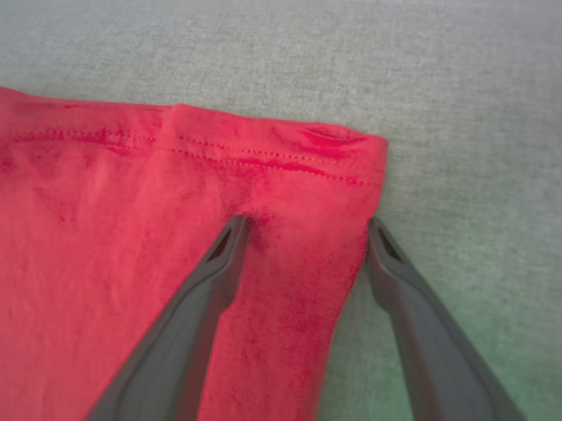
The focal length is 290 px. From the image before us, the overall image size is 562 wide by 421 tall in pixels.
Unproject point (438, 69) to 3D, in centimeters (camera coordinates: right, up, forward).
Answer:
(6.6, 6.0, 11.4)

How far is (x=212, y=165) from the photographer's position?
124mm

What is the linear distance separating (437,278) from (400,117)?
6.6cm

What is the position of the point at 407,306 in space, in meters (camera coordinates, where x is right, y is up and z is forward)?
(0.031, -0.023, 0.068)

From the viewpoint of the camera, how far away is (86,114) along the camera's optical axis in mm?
146

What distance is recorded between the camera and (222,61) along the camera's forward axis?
141 mm

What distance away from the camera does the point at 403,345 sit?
6.8 cm

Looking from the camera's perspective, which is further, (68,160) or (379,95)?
(68,160)

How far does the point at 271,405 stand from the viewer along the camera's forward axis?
103 millimetres

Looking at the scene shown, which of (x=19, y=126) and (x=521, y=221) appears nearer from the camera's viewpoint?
(x=521, y=221)

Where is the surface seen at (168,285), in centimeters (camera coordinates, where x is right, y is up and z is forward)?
(-4.6, -3.1, 12.0)

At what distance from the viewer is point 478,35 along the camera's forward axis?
112 millimetres

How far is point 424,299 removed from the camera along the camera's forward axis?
0.068 metres

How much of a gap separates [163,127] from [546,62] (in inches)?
6.51

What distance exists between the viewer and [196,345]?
0.066 m

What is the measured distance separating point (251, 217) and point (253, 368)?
0.057 meters

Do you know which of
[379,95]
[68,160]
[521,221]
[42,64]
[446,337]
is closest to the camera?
[446,337]

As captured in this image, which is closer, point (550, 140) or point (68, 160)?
point (550, 140)

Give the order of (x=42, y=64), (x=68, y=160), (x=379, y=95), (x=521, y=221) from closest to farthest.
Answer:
(x=521, y=221) < (x=379, y=95) < (x=68, y=160) < (x=42, y=64)

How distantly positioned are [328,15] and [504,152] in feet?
0.328

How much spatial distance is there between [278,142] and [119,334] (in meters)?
0.103

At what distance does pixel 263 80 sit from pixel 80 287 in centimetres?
12.3

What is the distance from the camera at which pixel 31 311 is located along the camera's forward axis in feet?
0.429
